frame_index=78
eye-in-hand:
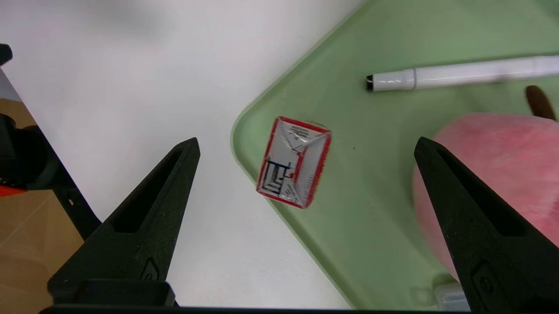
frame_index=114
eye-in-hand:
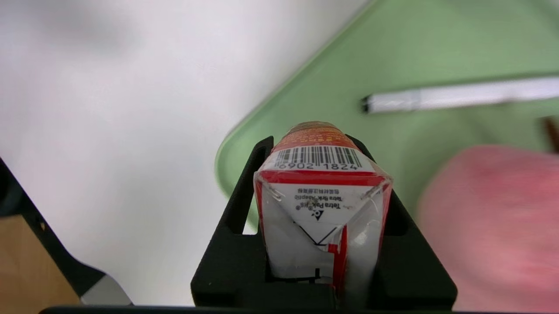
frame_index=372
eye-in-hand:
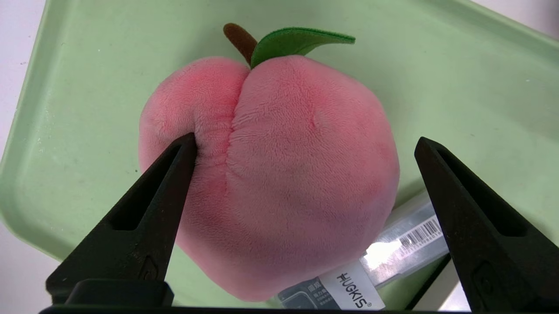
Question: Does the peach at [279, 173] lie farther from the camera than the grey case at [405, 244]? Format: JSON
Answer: {"answer": false}

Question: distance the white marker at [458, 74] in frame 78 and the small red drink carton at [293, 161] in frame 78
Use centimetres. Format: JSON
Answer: {"answer_cm": 15.5}

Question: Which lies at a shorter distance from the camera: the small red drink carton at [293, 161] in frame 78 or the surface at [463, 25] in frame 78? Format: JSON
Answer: {"answer": "small red drink carton at [293, 161] in frame 78"}

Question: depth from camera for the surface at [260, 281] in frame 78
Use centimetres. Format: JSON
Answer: {"answer_cm": 26.1}

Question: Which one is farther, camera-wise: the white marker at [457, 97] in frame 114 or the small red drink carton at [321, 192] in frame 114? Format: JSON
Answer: {"answer": "white marker"}

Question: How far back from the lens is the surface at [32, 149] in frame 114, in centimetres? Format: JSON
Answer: {"answer_cm": 28.1}

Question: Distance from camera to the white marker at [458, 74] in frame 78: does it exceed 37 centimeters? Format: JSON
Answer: {"answer": false}

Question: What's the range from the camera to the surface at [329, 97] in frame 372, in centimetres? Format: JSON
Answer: {"answer_cm": 11.4}

